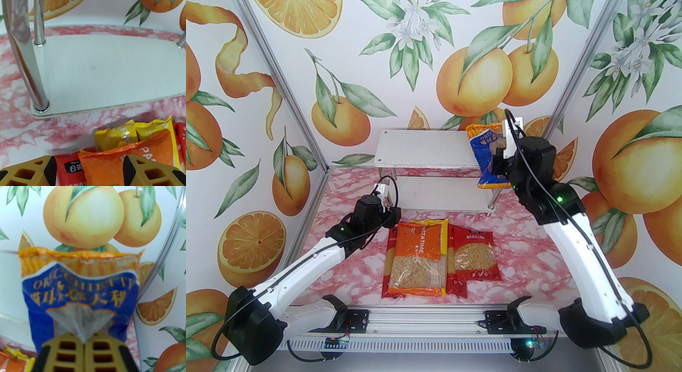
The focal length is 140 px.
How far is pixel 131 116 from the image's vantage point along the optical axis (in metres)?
0.34

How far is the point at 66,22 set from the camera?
0.46 m

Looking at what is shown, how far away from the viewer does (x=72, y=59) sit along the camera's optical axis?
300mm

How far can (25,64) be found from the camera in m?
0.12

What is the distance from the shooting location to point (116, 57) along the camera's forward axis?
1.074ft

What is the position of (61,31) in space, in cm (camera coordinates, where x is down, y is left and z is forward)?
(-19.9, 10.2, 43.2)

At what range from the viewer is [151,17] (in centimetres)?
52.3

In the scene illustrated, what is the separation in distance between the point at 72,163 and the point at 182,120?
0.33m

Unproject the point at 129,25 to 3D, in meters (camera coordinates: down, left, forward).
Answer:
(-0.283, -0.157, 0.550)

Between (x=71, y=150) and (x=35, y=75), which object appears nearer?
(x=35, y=75)

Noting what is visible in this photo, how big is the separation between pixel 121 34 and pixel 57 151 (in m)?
0.43

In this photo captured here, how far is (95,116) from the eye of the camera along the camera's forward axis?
12.58 inches

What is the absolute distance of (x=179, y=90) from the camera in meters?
0.32

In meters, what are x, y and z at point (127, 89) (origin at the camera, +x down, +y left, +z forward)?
(-0.007, -0.070, 0.289)

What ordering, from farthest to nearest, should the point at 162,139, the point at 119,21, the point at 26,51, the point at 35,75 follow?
the point at 119,21 > the point at 162,139 > the point at 35,75 > the point at 26,51

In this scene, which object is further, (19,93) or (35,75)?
(19,93)

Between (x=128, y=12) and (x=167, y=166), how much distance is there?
1.824 ft

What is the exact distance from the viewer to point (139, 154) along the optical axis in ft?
0.73

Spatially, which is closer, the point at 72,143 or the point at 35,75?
the point at 35,75

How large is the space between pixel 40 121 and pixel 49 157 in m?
0.22

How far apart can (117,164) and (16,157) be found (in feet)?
0.65

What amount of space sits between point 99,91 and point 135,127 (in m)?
0.11

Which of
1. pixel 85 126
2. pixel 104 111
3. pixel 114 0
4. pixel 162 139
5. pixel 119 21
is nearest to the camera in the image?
pixel 162 139
